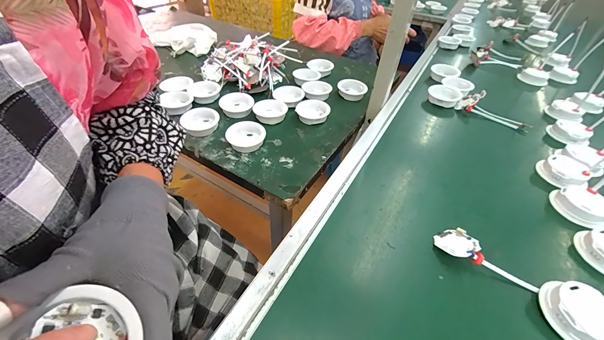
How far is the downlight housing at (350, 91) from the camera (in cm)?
66.1
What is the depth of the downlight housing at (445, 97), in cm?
63.7
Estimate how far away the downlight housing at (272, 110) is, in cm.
59.3
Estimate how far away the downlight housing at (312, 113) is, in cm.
57.4
